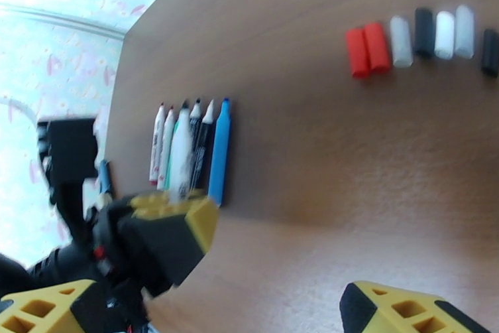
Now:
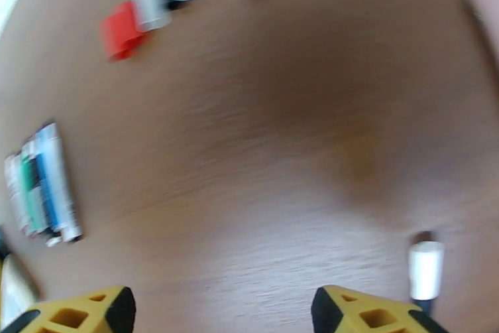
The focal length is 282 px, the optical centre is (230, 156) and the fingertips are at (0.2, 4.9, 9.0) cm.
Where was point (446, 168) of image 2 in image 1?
out of view
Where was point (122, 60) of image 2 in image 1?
[357, 78]
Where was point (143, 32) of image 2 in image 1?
[394, 66]
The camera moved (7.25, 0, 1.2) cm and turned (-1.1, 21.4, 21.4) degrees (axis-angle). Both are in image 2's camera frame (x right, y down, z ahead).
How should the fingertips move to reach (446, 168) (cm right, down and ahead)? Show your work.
In image 1: out of view, so can't triangulate
Estimated depth ≈ 11.3 cm
Right of the camera ≈ 11.5 cm
Down from the camera ≈ 0.6 cm
Offset = (right, down, depth) - fingertips = (11.5, 0.6, 11.3) - (0.2, 4.9, 9.0) = (11.3, -4.3, 2.3) cm
Between the fingers? no
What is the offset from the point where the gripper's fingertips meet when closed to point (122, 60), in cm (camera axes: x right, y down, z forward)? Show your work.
In image 1: (357, 78)
Lens distortion: too large to triangulate
Estimated depth ≈ 20.5 cm
Right of the camera ≈ -8.8 cm
Down from the camera ≈ -7.8 cm
Offset = (right, down, depth) - fingertips = (-8.8, -7.8, 20.5) - (0.2, 4.9, 9.0) = (-9.0, -12.7, 11.5) cm
Between the fingers? no
